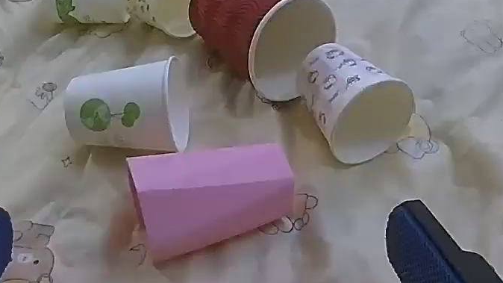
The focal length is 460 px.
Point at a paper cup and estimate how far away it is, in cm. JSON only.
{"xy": [360, 106], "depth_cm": 28.4}
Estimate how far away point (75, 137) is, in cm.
33.1
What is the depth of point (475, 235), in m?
0.24
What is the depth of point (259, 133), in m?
0.34
